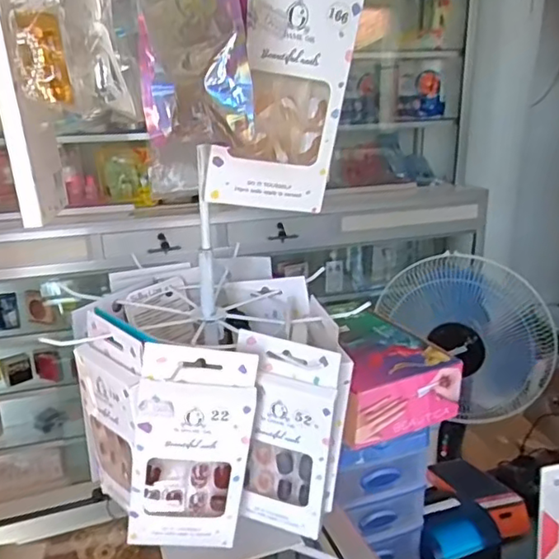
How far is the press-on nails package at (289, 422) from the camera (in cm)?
38.5
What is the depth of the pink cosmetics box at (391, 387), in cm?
67.4
